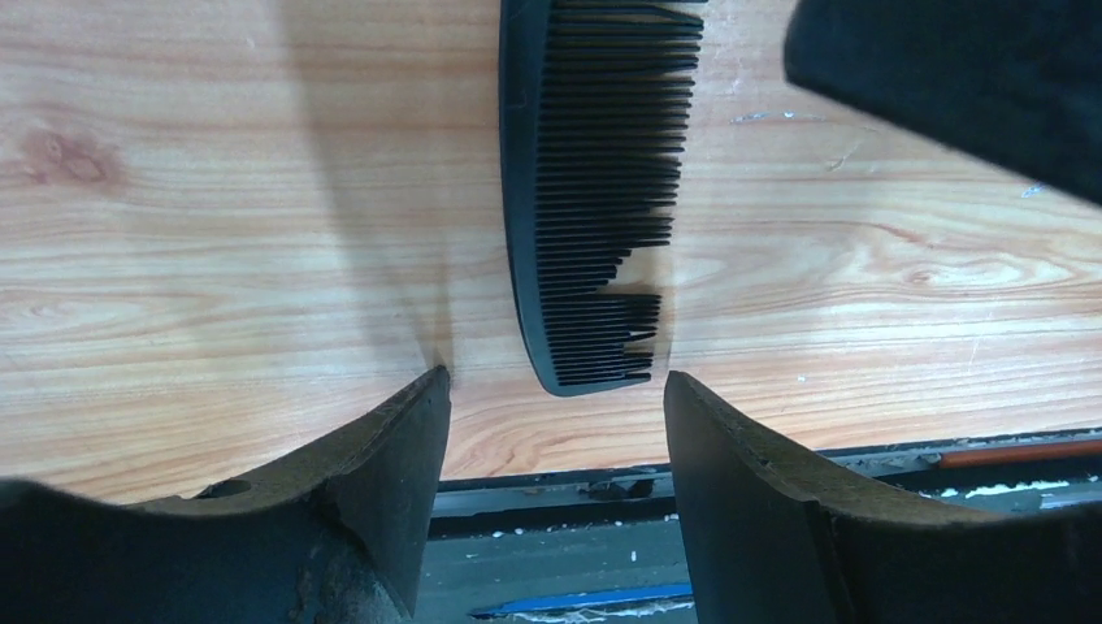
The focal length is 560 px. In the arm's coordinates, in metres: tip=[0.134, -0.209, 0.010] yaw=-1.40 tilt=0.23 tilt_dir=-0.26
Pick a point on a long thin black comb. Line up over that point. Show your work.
Long thin black comb: at (598, 55)
Where the gripper would land: (555, 377)
Gap right in the picture: about 0.007 m
Gap up in the picture: about 0.082 m
Picture right, in the arm's axes = (cos(yaw), sin(yaw)) = (cos(-1.40), sin(-1.40)) = (0.170, -0.985)
Picture up, in the arm's axes = (-sin(yaw), cos(yaw)) = (0.985, 0.170)
Move = gap right * picture right + gap up * picture up = 0.007 * (0.170, -0.985) + 0.082 * (0.985, 0.170) = (0.082, 0.007) m
Target = tip + move = (0.134, -0.209) + (0.082, 0.007) = (0.216, -0.202) m
Distance to move = sqrt(0.082^2 + 0.007^2) = 0.082 m
Lined up before the move (within 0.02 m)? 0.082 >= 0.02, so no
